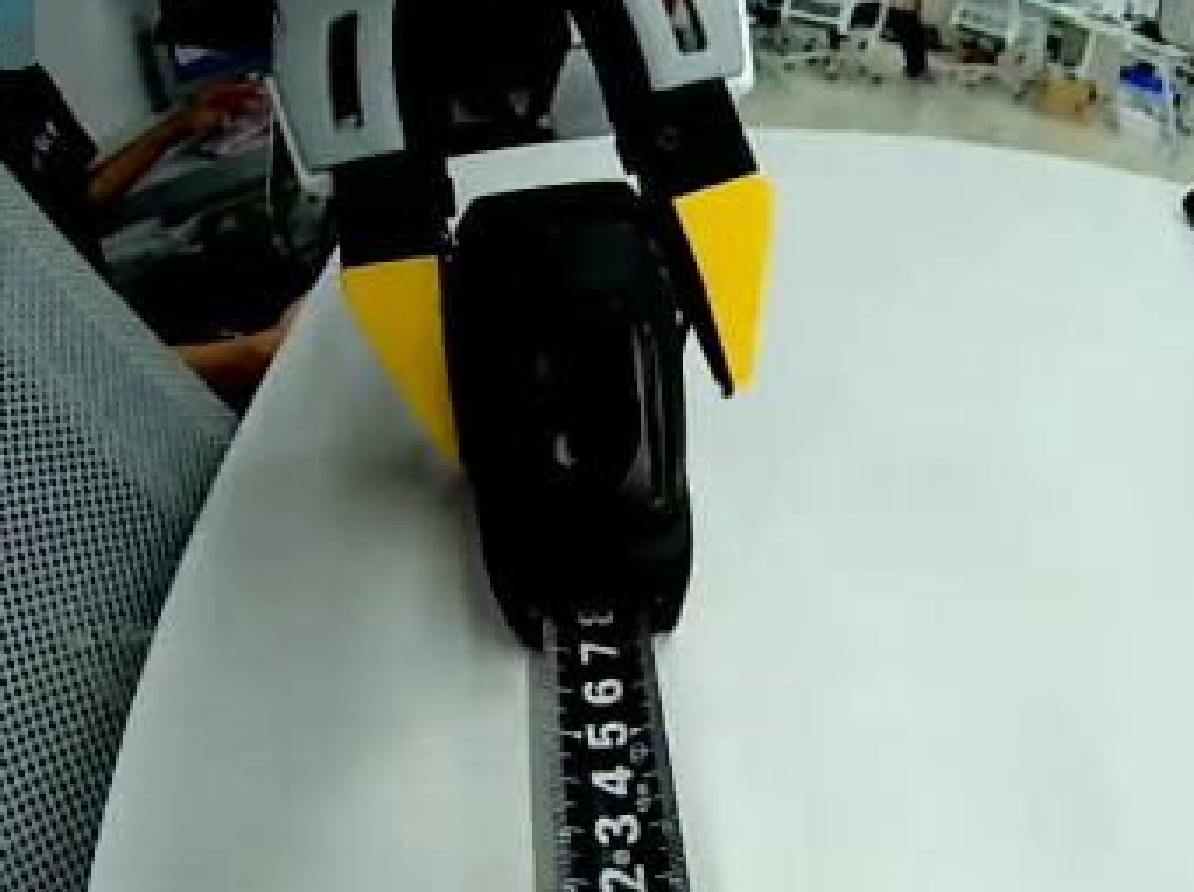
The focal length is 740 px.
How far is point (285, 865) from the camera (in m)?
0.136
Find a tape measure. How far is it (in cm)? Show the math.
Pixel: (600, 722)
Opposite edges: (552, 819), (673, 800)
Size in the image = sqrt((673 - 552)^2 + (819 - 800)^2) = 122 px
Real size: about 2.2 cm
Depth = focal length * real size / size in the image = 740 * 2.2 / 122 = 13.3 cm
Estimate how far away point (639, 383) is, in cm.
13.4
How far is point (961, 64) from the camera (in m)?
2.937
